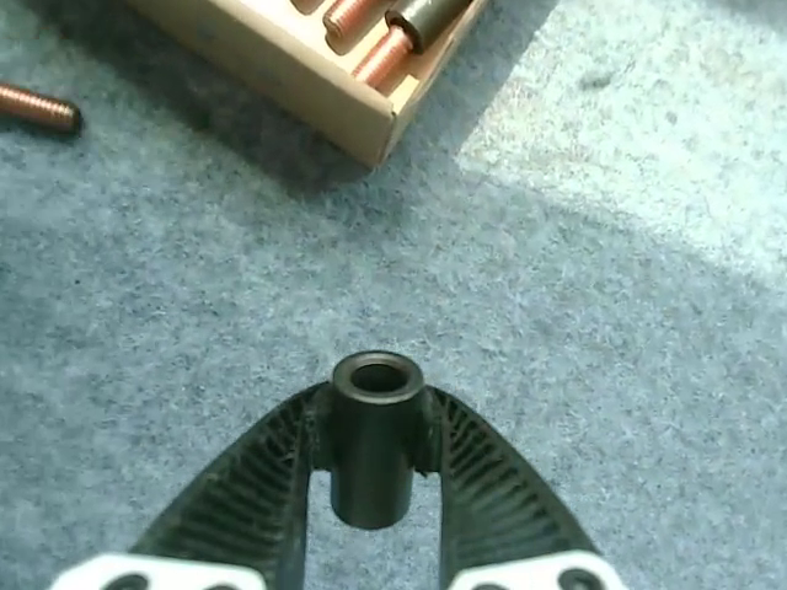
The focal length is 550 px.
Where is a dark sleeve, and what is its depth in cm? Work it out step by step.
Position in the image: (371, 444)
Edges: (315, 440), (438, 440)
Size in the image = 438 - 315 = 123 px
Actual size ~ 2.4 cm
Depth = focal length * actual size / size in the image = 550 * 2.4 / 123 = 10.7 cm
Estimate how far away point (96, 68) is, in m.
0.18
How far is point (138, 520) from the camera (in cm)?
18.0
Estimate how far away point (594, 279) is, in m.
0.20
